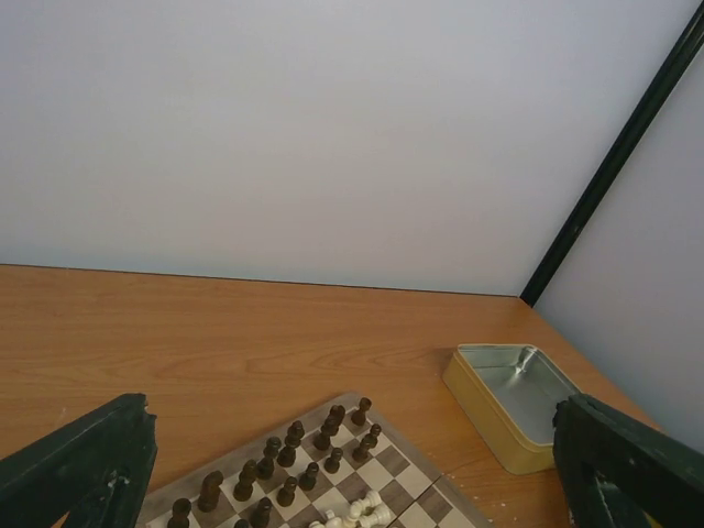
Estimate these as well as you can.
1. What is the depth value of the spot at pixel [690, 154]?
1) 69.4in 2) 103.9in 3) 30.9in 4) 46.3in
3) 30.9in
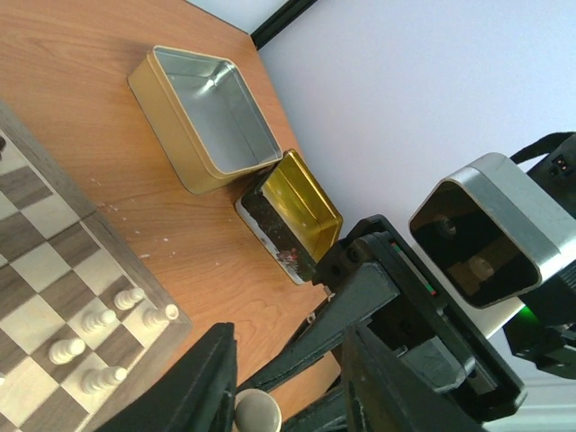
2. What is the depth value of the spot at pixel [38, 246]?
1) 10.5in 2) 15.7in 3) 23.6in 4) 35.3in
1) 10.5in
